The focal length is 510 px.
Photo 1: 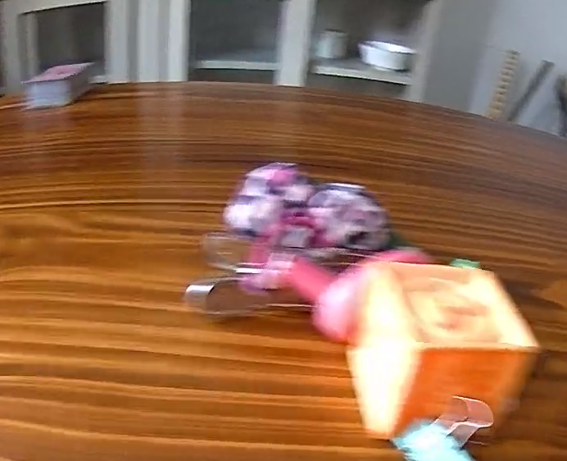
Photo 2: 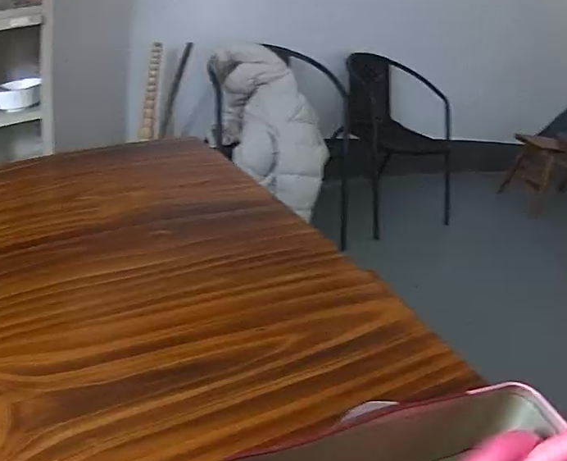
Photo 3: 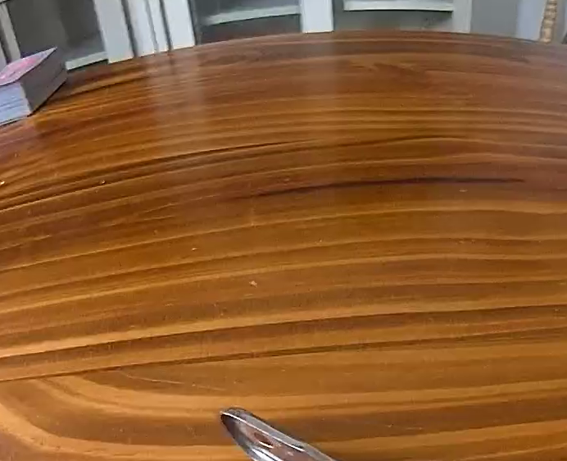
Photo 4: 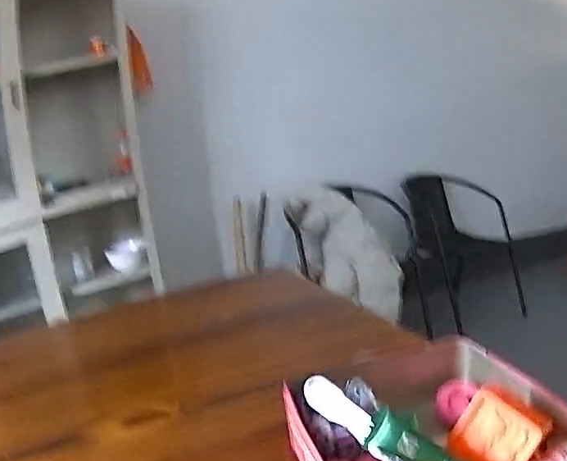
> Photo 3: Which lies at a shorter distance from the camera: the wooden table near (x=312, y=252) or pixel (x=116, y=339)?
pixel (x=116, y=339)
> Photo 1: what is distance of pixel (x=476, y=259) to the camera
around 33.0 cm
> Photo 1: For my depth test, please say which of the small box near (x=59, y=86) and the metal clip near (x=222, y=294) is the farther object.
the small box
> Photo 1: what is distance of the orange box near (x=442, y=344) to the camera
around 17.3 cm
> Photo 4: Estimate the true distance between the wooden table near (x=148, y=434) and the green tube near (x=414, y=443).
around 26.3 cm
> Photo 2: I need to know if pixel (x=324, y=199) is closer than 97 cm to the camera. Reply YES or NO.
NO
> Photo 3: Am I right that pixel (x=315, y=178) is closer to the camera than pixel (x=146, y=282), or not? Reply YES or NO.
NO
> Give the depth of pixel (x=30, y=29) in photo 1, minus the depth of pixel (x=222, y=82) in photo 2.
-41.7 cm
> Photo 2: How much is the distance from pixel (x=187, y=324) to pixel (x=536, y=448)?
around 23.4 cm
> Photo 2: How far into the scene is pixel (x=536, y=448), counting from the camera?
around 21.1 cm
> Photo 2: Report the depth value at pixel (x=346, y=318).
around 36.6 cm
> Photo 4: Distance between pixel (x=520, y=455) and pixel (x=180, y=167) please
around 202.9 cm
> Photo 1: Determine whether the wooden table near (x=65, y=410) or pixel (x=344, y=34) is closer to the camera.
the wooden table near (x=65, y=410)
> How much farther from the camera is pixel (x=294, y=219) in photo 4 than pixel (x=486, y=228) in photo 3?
196.2 cm
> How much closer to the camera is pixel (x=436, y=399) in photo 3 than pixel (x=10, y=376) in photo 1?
7.5 cm
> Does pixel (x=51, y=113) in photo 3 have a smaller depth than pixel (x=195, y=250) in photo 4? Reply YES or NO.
YES
